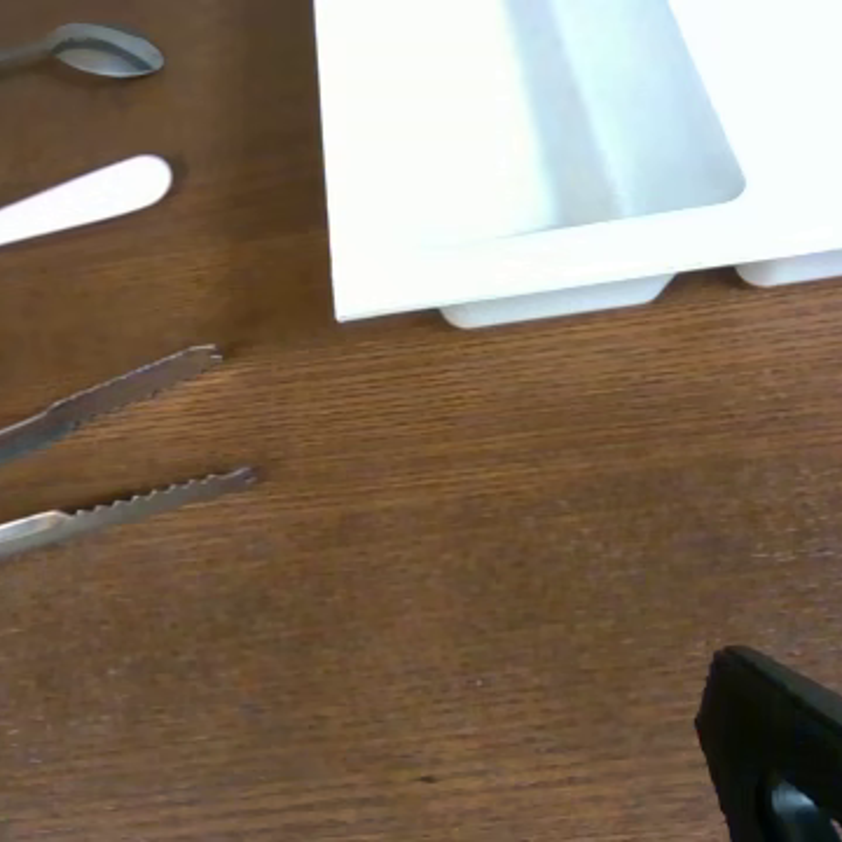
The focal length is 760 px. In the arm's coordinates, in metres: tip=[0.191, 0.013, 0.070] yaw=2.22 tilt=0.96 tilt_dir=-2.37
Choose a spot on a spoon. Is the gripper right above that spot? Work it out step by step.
Spoon: at (104, 50)
Where the gripper would land: (405, 749)
Offset right in the image ≈ -0.109 m
Offset up in the image ≈ 0.245 m
Image right, in the arm's axes = (cos(yaw), sin(yaw)) = (cos(2.22), sin(2.22)) = (-0.605, 0.797)
Image up, in the arm's axes = (-sin(yaw), cos(yaw)) = (-0.797, -0.605)
Move = offset right × image right + offset up × image up = -0.109 × (-0.605, 0.797) + 0.245 × (-0.797, -0.605) = (-0.129, -0.235) m
New position = tip + move = (0.191, 0.013) + (-0.129, -0.235) = (0.062, -0.222) m
Length of the move = √((-0.129)² + (-0.235)²) = 0.268 m
Lined up (within 0.02 m)? 0.268 ≥ 0.02, so no
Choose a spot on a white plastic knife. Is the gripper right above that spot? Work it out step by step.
White plastic knife: at (115, 190)
Where the gripper would land: (405, 749)
Offset right in the image ≈ -0.094 m
Offset up in the image ≈ 0.173 m
Image right, in the arm's axes = (cos(yaw), sin(yaw)) = (cos(2.22), sin(2.22)) = (-0.605, 0.797)
Image up, in the arm's axes = (-sin(yaw), cos(yaw)) = (-0.797, -0.605)
Move = offset right × image right + offset up × image up = -0.094 × (-0.605, 0.797) + 0.173 × (-0.797, -0.605) = (-0.081, -0.180) m
New position = tip + move = (0.191, 0.013) + (-0.081, -0.180) = (0.110, -0.167) m
Length of the move = √((-0.081)² + (-0.180)²) = 0.197 m
Lined up (within 0.02 m)? 0.197 ≥ 0.02, so no
